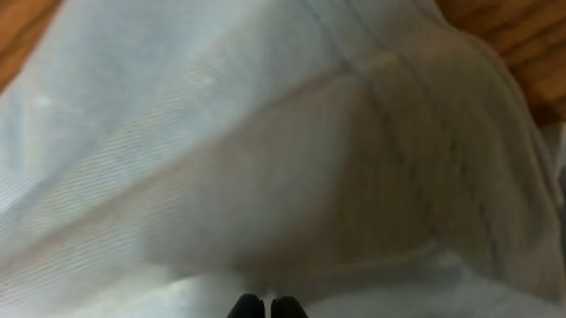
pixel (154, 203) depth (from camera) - 0.10 m
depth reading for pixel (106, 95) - 0.10 m
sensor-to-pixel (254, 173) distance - 0.09 m
